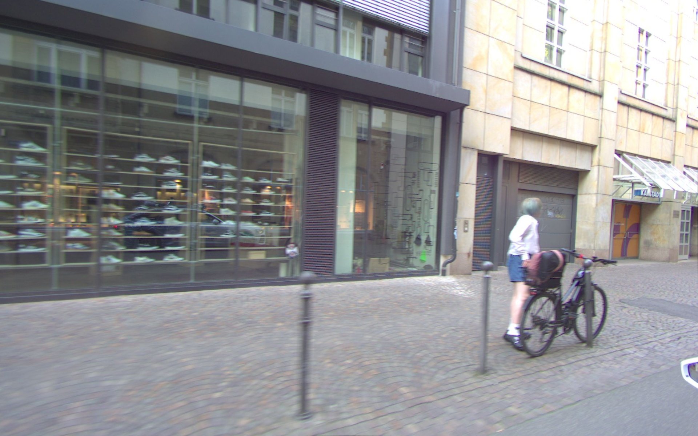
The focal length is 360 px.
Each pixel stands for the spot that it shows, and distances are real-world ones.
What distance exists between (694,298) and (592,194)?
204 inches

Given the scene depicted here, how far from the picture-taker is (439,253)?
8.76 metres

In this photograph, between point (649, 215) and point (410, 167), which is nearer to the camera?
point (410, 167)

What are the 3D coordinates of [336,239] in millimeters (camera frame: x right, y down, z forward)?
(-339, 393, 7801)

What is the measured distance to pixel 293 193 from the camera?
272 inches

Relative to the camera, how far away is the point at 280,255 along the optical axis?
695 cm

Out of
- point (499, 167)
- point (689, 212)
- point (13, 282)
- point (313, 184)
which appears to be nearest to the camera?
point (13, 282)

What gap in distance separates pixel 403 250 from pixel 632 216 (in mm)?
11779

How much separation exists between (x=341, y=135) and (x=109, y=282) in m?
4.92

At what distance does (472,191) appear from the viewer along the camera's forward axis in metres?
9.15

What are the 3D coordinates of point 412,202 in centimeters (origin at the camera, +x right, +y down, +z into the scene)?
(161, -46, 949)

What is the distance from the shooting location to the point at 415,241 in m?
9.36

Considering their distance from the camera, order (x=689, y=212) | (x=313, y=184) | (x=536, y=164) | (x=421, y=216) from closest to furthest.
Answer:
(x=313, y=184), (x=421, y=216), (x=536, y=164), (x=689, y=212)

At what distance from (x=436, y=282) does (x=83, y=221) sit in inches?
274

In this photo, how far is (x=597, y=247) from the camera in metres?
12.1

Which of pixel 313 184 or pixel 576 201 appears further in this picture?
pixel 576 201

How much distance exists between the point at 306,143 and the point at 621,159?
12333 mm

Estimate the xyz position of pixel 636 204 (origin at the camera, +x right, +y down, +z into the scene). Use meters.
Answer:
(12.09, -0.64, 15.22)

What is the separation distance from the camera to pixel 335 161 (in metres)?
7.29

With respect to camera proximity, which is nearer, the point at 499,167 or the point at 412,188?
the point at 412,188

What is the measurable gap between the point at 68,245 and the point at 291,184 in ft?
12.0

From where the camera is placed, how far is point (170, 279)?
603 cm

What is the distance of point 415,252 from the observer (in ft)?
30.7
